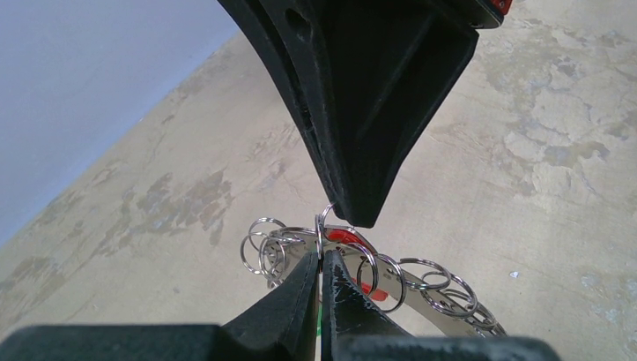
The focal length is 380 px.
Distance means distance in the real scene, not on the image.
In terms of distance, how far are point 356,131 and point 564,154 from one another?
0.265 metres

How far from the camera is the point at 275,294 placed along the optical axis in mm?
97

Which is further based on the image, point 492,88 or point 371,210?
point 492,88

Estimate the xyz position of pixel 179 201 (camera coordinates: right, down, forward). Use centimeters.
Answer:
(-16.1, 2.5, 45.0)

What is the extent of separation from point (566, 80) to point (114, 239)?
0.518 m

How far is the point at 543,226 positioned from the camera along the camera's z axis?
26.9 centimetres

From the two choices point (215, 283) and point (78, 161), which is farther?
point (78, 161)

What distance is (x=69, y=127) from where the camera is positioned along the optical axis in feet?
1.988

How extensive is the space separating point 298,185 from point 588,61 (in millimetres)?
326

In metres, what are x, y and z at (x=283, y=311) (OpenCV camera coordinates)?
(-0.008, 0.029, 0.085)

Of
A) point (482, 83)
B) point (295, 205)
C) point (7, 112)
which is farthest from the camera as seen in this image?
point (7, 112)

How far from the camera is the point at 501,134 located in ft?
1.140

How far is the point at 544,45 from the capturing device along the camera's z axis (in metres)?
0.418

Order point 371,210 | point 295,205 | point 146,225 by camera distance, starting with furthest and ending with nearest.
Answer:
point 146,225, point 295,205, point 371,210

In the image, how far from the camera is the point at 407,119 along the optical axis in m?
0.139

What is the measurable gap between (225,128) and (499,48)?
0.364 metres

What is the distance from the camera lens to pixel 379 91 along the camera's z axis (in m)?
0.125

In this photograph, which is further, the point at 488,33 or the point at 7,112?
the point at 7,112

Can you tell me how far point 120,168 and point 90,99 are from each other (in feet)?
0.494

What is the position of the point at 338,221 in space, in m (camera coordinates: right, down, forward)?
(0.019, 0.037, 0.342)

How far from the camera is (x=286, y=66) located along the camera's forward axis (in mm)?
121

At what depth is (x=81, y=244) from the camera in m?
0.461

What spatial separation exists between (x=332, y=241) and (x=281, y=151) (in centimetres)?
30.8
